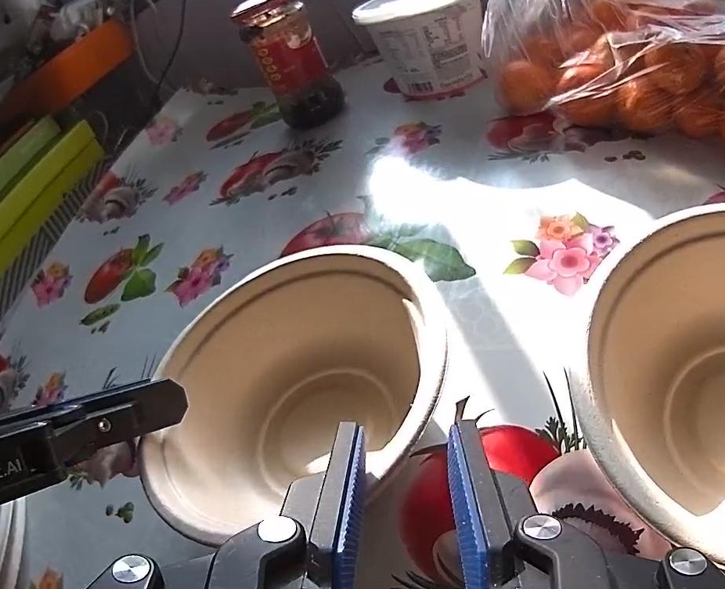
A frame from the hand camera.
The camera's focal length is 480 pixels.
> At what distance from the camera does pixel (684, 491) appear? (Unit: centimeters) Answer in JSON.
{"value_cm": 13}
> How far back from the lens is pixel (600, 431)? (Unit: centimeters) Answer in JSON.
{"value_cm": 11}
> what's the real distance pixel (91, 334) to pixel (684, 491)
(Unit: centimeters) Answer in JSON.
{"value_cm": 41}
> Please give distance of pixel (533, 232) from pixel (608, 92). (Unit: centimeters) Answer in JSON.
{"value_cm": 11}
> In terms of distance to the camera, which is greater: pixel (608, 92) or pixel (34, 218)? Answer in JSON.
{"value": "pixel (34, 218)"}
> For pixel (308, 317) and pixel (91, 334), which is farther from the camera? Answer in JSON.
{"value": "pixel (91, 334)"}
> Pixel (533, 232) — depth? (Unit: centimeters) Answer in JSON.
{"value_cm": 24}
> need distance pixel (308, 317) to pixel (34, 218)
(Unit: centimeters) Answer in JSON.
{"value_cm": 56}
